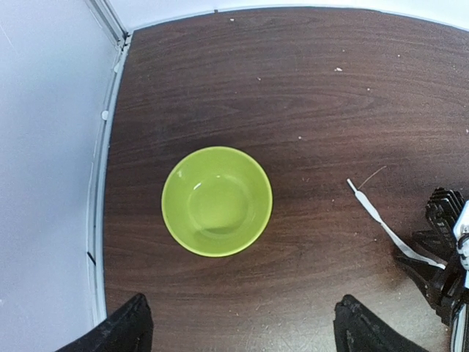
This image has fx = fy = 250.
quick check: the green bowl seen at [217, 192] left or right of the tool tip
left

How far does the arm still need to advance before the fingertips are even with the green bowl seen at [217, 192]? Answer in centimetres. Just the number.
19.6

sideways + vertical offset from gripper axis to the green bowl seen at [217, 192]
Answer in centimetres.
3.1 left and 4.2 down

